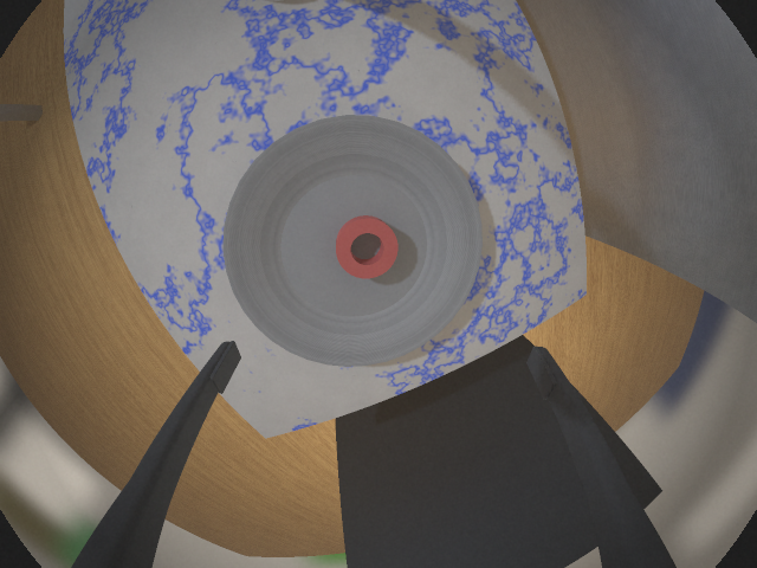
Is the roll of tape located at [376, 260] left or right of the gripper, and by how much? left: 0.009 m
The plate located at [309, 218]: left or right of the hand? left
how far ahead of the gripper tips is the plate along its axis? 0.191 m
